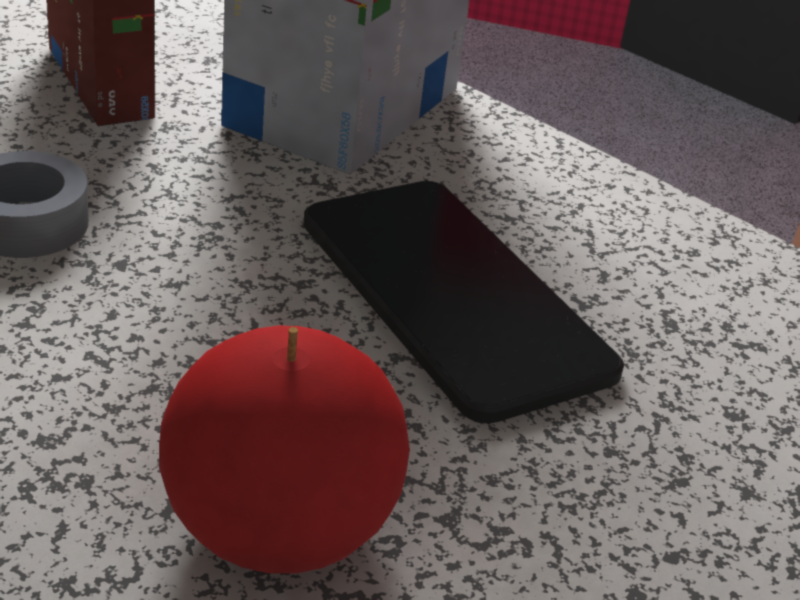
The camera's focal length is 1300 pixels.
Query: In the actual world, the phone at (462,301) is how far from the point at (255,68)? Use a full sentence.
Result: The distance of the phone at (462,301) from the point at (255,68) is about 156 mm.
Query: From the camera's point of view, which is nearer: the point at (315,542) or the point at (255,68)? Use a full sentence.
Result: Looking at the point at (315,542) and the point at (255,68), the camera sits closer to the point at (315,542).
Query: Camera distance of the phone at (462,301)? Tell me briefly.
Result: The phone at (462,301) is at a depth of 495 mm.
Query: Tell me how far it is between the point at (315,542) and the point at (501,19). Use a full sentence.
Result: Taking depth into account, the point at (315,542) and the point at (501,19) are 2660 mm apart.
Query: What's the camera depth reading for the point at (216,46)? Use a full sentence.
Result: The range from the camera to the point at (216,46) is 668 mm.
Query: Is the point at (501,19) at less than 1200 mm from the camera? Answer yes or no.
Result: no
